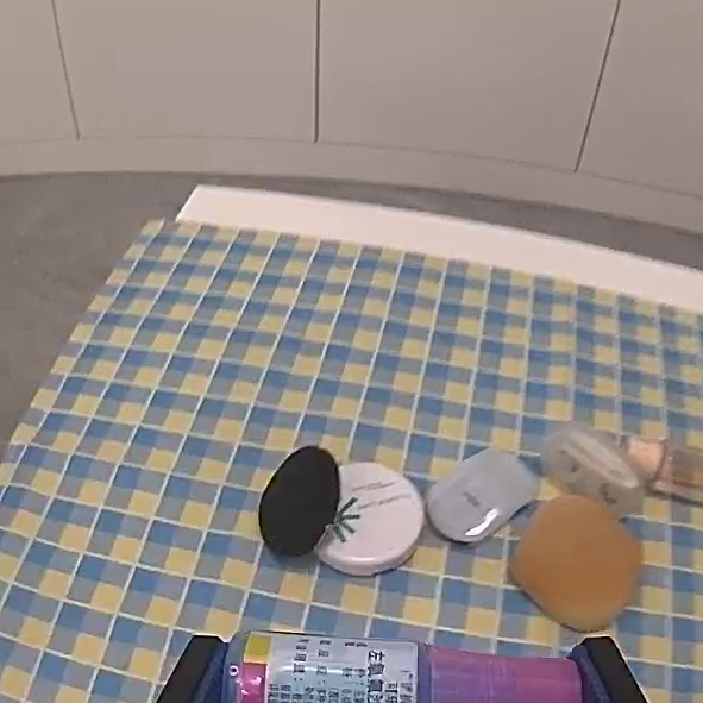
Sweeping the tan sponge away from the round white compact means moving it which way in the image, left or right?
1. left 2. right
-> 2.
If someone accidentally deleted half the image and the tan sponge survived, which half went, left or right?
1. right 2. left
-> 2.
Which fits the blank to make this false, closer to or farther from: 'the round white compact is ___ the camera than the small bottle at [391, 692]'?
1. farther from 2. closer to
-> 2.
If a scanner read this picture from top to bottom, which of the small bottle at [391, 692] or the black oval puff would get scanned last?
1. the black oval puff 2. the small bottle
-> 2.
